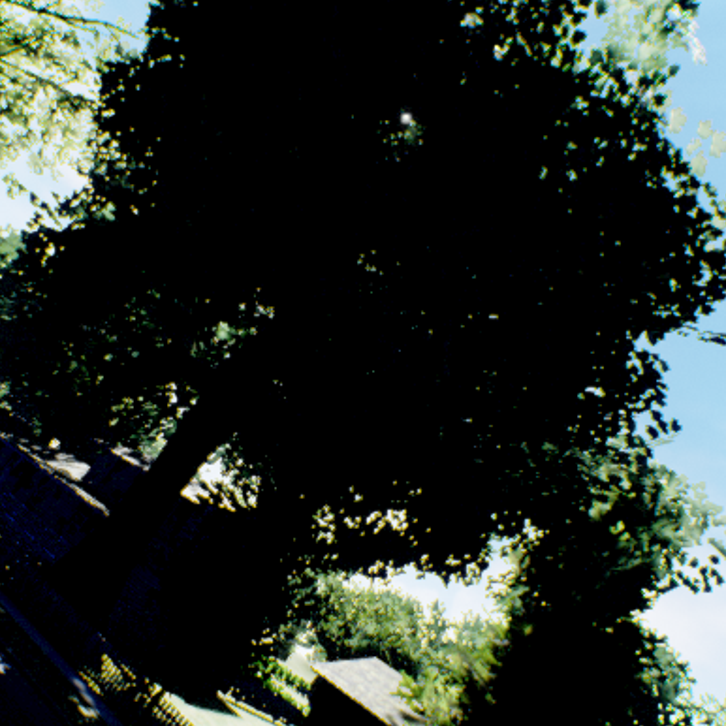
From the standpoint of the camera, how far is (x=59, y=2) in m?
23.5

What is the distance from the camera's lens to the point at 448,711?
78.7 ft

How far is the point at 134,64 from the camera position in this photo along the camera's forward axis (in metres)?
24.6

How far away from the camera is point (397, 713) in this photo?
23935 mm

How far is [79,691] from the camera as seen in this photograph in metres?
15.2

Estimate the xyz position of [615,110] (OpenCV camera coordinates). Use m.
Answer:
(7.42, -7.50, 20.71)

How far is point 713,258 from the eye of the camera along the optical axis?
16312 mm

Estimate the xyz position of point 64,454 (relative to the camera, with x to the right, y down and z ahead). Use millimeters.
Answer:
(-25115, 7762, 46753)

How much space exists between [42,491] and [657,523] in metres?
37.2

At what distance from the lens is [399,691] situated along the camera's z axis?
25.4 m

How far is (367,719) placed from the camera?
23894mm

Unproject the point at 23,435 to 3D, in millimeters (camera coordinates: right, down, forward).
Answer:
(-33307, 7179, 54059)

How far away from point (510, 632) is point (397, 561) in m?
5.43

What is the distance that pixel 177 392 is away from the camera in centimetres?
2937
